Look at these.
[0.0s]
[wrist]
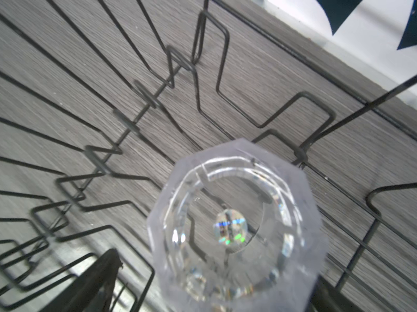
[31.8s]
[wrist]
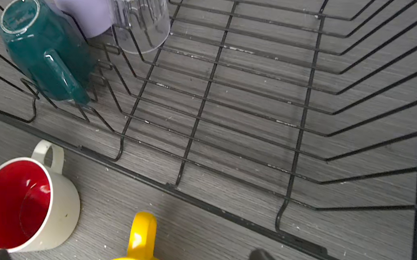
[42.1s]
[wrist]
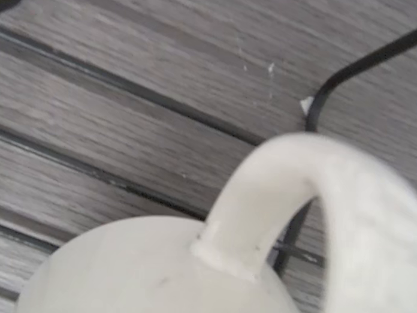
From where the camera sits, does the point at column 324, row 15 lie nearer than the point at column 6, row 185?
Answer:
no
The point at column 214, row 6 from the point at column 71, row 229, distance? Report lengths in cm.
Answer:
about 8.9 centimeters
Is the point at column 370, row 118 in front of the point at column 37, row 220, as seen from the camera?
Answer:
no
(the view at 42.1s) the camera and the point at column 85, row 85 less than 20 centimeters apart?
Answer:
yes
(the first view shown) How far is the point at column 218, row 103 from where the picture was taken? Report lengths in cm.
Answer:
about 19.2 centimeters
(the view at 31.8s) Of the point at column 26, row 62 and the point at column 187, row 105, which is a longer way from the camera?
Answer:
the point at column 187, row 105
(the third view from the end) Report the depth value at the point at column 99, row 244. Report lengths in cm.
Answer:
about 16.8 centimeters
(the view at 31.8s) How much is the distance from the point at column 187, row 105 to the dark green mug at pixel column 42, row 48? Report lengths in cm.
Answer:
about 18.9 centimeters
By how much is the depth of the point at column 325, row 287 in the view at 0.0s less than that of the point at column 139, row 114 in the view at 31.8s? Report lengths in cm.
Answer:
28.3 centimeters
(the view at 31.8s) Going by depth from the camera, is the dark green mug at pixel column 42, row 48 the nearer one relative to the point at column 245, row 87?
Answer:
yes
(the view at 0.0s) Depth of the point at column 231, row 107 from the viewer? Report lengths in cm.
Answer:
about 19.2 centimeters
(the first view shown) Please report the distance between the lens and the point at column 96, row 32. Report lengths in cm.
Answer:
about 20.1 centimeters
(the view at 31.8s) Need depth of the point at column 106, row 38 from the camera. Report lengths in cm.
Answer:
about 38.7 centimeters
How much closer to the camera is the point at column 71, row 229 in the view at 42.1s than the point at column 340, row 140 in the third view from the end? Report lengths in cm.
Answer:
5.2 centimeters
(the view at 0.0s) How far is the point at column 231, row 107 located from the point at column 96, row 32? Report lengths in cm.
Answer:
about 18.0 centimeters
